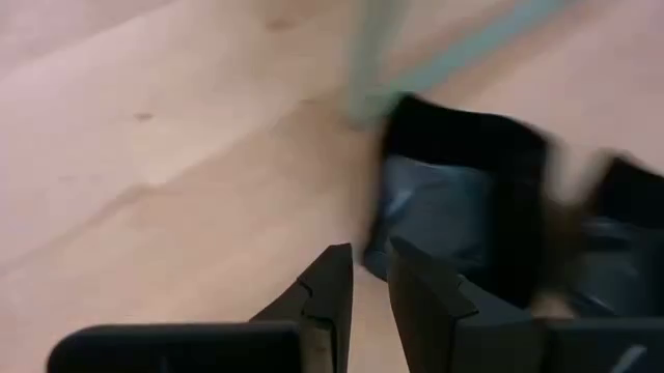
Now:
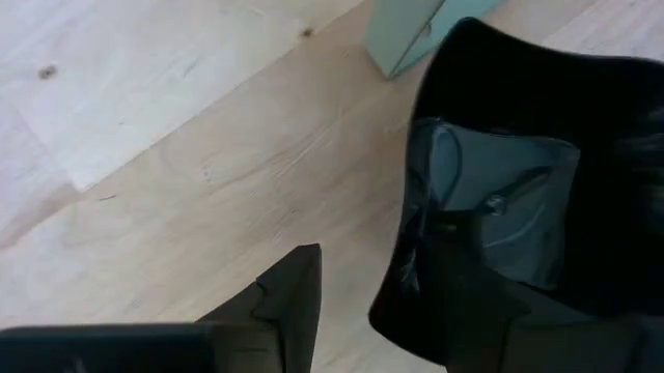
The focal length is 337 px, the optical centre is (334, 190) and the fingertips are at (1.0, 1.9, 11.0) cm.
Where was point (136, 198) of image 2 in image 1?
[191, 193]
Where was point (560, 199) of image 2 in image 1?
[479, 209]
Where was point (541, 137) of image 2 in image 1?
[461, 166]
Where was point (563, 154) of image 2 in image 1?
[476, 178]
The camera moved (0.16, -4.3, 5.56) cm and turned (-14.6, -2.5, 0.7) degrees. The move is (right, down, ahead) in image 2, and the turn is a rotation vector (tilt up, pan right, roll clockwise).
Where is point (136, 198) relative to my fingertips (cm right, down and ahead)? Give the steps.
Same point in image 1: (191, 193)
Lens distortion: small
With the camera's turn undone = (191, 193) rotated by (14.6, 2.5, -0.7) degrees = (204, 108)
Parallax in y = 108 - 198 = -90 px
Pixels from centre = 108 - 190 = -82 px
Depth = (focal length × move down - pixels from centre × move ahead) / parallax = (337 × (-4.3) - (-82) × 5.56) / (-90) = (-1449.1 - (-455.92)) / (-90) = -993.18 / (-90) = 11.0 cm
Right of the camera = (x - centre x) × depth / focal length = (136 - 334) × 11.0 / 337 = -6.5 cm
Down from the camera = (y - centre y) × depth / focal length = (198 - 190) × 11.0 / 337 = 0.3 cm
Offset = (right, down, depth) - fingertips = (-6.5, 0.3, 11.0) - (1.0, 1.9, 11.0) = (-7.5, -1.6, 0.0) cm
Between the fingers? no
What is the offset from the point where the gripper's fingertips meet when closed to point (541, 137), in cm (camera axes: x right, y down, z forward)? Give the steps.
Same point in image 1: (461, 166)
Lens distortion: small
With the camera's turn undone = (461, 166) rotated by (14.6, 2.5, -0.7) degrees = (485, 73)
Parallax in y = 73 - 137 = -64 px
Pixels from centre = 73 - 190 = -117 px
Depth = (focal length × move down - pixels from centre × move ahead) / parallax = (337 × (-4.3) - (-117) × 5.56) / (-64) = (-1449.1 - (-650.52)) / (-64) = -798.58 / (-64) = 12.5 cm
Right of the camera = (x - centre x) × depth / focal length = (541 - 334) × 12.5 / 337 = 7.7 cm
Down from the camera = (y - centre y) × depth / focal length = (137 - 190) × 12.5 / 337 = -2.0 cm
Offset = (right, down, depth) - fingertips = (7.7, -2.0, 12.5) - (1.0, 1.9, 11.0) = (6.7, -3.9, 1.5) cm
Between the fingers? no
